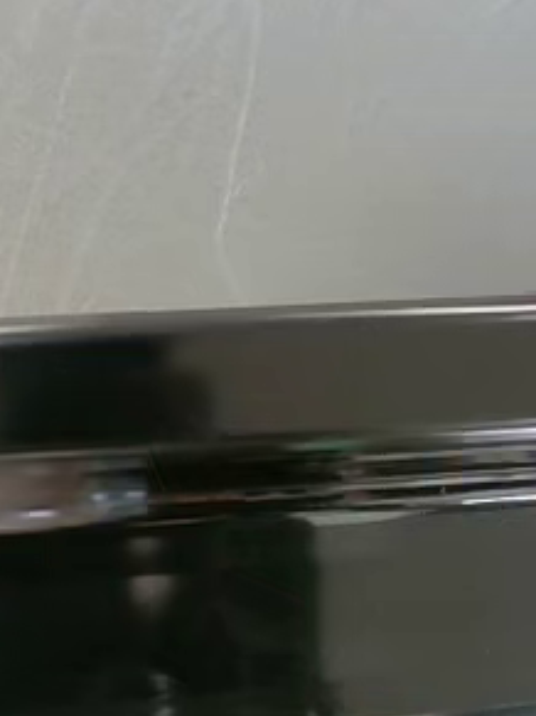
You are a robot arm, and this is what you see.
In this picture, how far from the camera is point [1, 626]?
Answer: 0.116 meters.
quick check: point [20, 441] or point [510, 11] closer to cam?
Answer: Point [20, 441].
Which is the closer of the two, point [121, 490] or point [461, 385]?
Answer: Point [461, 385].
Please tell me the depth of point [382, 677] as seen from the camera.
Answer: 0.128 meters.
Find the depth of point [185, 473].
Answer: 0.109 meters.
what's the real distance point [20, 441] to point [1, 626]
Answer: 0.043 meters.
